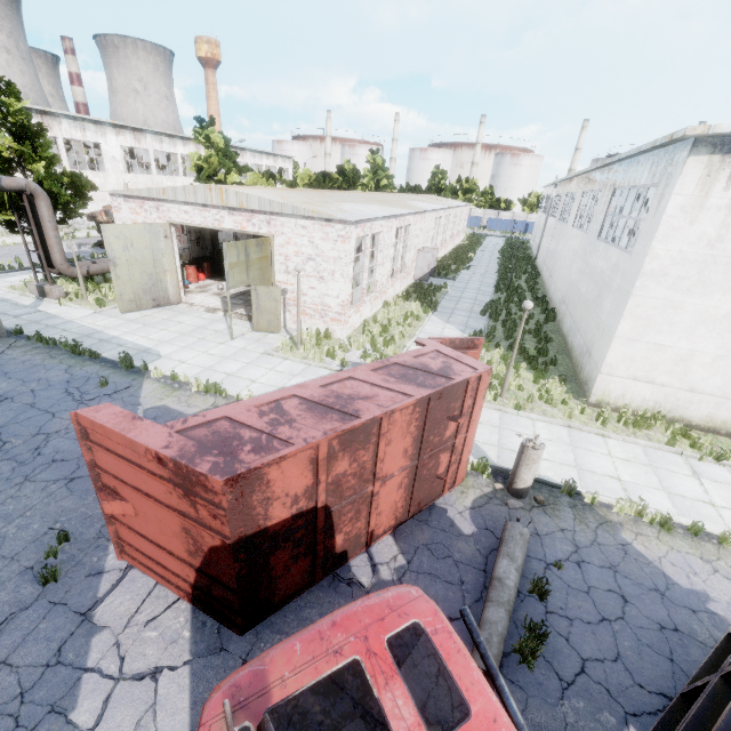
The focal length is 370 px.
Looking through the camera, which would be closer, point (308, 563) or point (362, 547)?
point (308, 563)

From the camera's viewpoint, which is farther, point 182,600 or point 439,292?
point 439,292

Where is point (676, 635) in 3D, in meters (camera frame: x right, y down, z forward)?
(5.14, 4.46, 6.04)

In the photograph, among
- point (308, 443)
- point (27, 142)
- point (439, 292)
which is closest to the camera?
point (308, 443)

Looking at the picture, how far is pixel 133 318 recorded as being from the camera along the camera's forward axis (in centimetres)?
1672

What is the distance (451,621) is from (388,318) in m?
14.7

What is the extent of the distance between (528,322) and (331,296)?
11.4 metres

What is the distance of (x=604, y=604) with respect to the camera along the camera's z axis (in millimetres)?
6410

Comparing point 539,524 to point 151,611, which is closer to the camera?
point 151,611

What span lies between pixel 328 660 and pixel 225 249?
13.7m

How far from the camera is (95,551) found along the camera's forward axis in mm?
6555

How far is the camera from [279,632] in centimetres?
558

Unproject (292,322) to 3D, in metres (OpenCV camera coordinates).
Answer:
(-3.37, -1.99, 16.97)

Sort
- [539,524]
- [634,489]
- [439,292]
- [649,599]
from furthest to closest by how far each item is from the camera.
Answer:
[439,292] > [634,489] > [539,524] > [649,599]

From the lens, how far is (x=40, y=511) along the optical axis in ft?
23.7

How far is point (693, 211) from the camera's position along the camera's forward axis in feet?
32.0

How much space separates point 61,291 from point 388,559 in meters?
20.6

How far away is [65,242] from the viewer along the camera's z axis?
30656 millimetres

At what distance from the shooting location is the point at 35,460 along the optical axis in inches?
331

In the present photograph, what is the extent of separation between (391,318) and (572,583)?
1449 centimetres

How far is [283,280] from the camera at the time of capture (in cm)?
1627

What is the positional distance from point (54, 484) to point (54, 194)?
17.9m

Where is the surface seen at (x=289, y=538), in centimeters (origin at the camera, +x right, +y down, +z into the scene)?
(-112, 255, 538)
